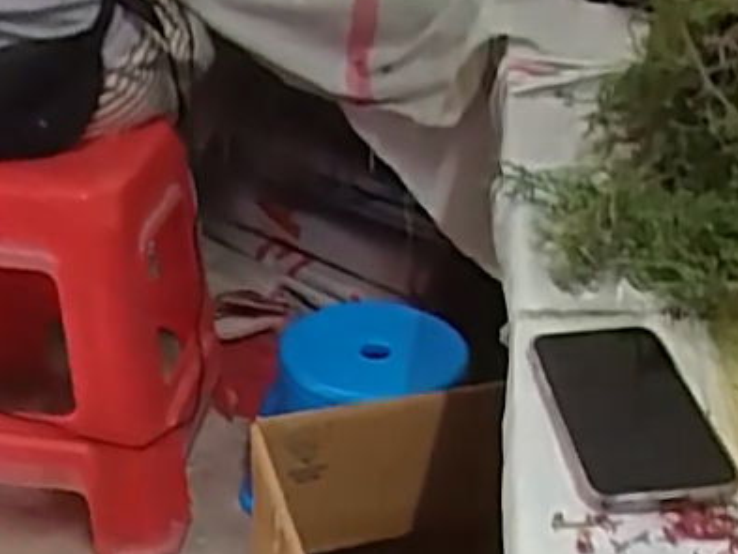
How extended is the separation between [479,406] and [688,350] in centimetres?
24.0

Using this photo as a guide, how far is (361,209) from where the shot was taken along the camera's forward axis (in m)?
1.85

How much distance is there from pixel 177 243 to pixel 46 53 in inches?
12.72

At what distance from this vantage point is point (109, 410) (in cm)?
121.5

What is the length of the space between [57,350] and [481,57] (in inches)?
26.89

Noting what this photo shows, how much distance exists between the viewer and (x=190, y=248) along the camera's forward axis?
1.37 metres

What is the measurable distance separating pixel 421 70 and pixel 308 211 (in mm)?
459

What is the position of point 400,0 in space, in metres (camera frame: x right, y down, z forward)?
(0.041, -0.354, 1.356)

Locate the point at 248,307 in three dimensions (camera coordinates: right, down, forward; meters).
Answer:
(-0.195, 0.049, 1.709)

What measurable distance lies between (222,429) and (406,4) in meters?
0.65

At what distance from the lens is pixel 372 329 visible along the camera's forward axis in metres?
1.35

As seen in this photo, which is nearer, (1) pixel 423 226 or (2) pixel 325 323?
(2) pixel 325 323

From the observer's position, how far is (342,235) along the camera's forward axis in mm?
1730

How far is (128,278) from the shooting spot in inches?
45.95

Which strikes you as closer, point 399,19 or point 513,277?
point 513,277

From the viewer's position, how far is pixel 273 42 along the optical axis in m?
1.32

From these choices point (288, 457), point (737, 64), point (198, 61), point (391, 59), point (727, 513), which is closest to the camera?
point (727, 513)

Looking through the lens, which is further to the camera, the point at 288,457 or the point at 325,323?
the point at 325,323

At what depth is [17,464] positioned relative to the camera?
1.22m

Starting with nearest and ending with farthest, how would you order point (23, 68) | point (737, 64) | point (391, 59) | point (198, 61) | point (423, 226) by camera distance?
point (737, 64), point (23, 68), point (198, 61), point (391, 59), point (423, 226)

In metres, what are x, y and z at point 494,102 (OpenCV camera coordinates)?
(0.147, -0.204, 1.228)

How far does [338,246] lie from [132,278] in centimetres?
61.7

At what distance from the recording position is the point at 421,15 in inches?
54.42
